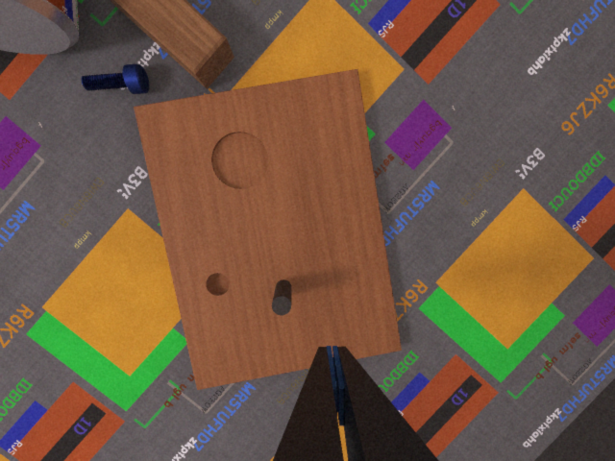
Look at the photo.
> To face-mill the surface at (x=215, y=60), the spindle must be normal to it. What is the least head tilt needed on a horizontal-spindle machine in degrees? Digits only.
0
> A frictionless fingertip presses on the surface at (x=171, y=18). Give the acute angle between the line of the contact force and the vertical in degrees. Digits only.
0
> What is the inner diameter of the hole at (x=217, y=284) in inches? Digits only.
0.5
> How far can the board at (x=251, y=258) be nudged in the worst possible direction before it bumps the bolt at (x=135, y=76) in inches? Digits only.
0.3
